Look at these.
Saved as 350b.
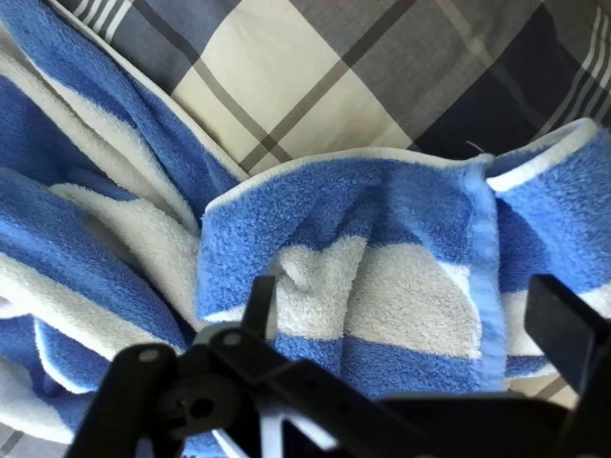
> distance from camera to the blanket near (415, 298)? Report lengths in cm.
29.2
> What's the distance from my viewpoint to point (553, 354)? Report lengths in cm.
14.2
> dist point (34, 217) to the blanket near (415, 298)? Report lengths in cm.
25.9
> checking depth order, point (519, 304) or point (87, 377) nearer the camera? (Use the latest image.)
point (519, 304)
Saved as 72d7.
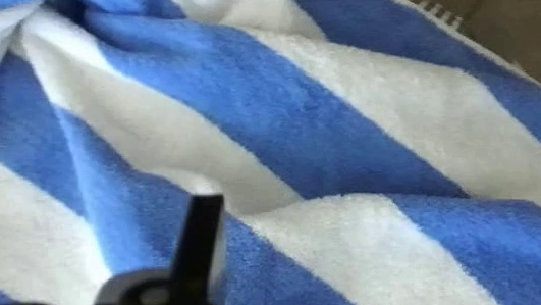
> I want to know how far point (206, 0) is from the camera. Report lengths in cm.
47.1
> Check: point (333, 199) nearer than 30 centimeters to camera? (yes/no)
no
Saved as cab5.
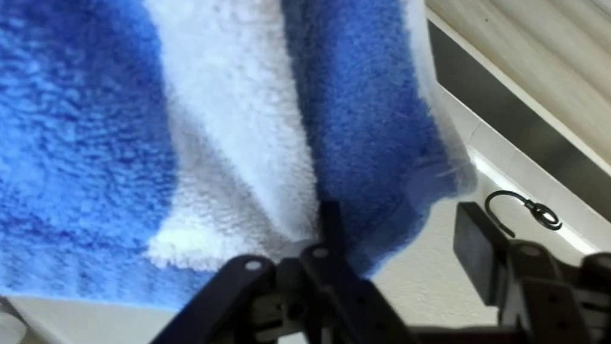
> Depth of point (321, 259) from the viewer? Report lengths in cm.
12.1
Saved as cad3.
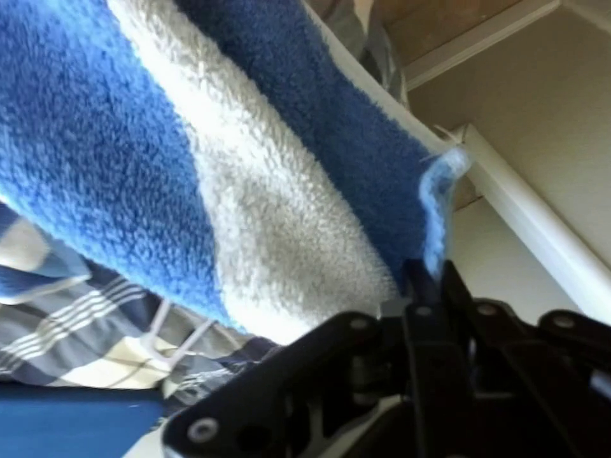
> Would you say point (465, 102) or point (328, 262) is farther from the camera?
point (465, 102)
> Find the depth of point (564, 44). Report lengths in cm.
115.7
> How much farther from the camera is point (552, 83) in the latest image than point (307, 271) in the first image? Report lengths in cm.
79.9
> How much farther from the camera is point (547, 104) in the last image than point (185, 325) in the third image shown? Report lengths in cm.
97.7
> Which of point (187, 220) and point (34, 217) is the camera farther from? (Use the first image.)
point (187, 220)
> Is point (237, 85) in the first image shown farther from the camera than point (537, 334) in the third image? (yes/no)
yes
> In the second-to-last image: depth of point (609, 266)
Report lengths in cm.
11.3
